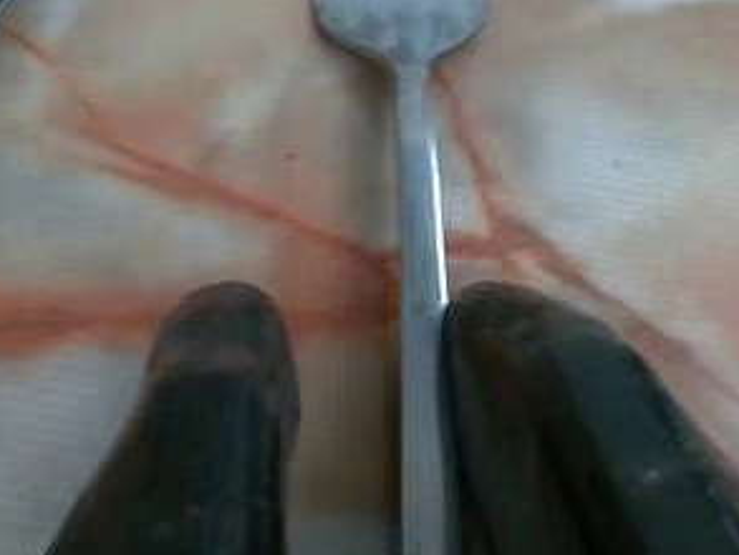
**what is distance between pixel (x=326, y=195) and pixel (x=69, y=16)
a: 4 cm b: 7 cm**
a: 4 cm

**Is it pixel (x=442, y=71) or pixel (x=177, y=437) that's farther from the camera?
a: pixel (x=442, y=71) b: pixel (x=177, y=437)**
a: pixel (x=442, y=71)

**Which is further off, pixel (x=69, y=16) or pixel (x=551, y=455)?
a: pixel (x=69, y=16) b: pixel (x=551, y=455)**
a: pixel (x=69, y=16)

